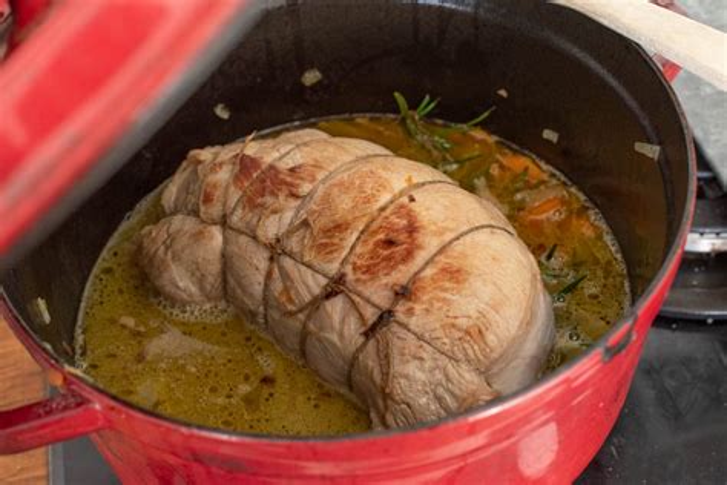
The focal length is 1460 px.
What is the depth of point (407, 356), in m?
0.608
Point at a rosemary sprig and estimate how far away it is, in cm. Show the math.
Pixel: (431, 135)
Endpoints: (394, 98), (473, 158)
Apparent span = √((473 - 394)² + (158 - 98)²) = 99 px
Actual span ≈ 5.2 cm
Depth = focal length × actual span / apparent span = 1460 × 5.2 / 99 = 76.7 cm
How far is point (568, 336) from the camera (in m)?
0.683
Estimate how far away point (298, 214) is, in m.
0.655
